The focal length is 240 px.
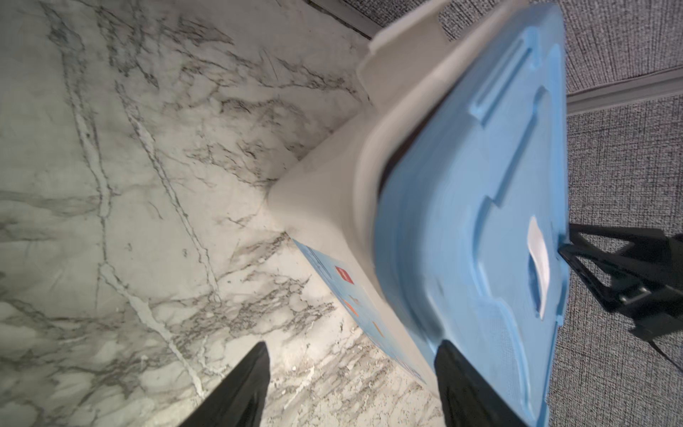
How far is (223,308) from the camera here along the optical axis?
0.714ft

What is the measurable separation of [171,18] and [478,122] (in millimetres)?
232

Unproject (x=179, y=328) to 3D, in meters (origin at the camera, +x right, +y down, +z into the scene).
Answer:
(-0.142, 0.084, 0.197)

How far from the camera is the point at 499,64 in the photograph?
11.4 centimetres

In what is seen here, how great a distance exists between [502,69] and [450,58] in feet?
0.09

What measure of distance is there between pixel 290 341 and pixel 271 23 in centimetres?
30.3

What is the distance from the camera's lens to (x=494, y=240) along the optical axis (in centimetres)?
11.9

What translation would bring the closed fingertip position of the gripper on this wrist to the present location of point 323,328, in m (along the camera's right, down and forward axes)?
(-0.034, 0.073, 0.195)

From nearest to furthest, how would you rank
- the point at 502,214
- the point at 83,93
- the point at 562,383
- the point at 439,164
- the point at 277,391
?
the point at 439,164 < the point at 502,214 < the point at 83,93 < the point at 277,391 < the point at 562,383

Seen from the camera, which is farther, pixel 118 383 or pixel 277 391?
pixel 277 391

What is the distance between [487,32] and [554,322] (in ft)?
0.98

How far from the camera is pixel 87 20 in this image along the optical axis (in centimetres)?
15.6

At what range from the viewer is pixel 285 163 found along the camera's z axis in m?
0.25

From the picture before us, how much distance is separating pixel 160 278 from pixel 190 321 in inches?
1.66

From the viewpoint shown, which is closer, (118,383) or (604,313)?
(118,383)

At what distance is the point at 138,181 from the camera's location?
0.574 ft

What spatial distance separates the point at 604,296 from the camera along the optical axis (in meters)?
0.26

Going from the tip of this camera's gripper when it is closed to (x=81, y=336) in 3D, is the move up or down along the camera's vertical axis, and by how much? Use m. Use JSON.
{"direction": "down", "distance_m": 0.024}

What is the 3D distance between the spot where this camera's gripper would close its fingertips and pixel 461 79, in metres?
0.12

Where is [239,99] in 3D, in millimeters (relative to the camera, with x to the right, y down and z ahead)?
(-101, -101, 215)

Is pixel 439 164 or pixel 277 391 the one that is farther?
pixel 277 391

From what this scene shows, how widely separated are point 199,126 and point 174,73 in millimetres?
38

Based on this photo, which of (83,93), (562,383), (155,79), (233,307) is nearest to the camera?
(83,93)

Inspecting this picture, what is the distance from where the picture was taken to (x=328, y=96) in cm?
27.2

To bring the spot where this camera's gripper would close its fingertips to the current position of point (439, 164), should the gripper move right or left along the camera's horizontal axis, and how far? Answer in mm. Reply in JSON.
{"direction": "right", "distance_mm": 33}

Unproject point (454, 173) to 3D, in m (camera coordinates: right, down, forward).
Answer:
(0.039, -0.016, 0.091)

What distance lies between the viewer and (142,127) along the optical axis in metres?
0.17
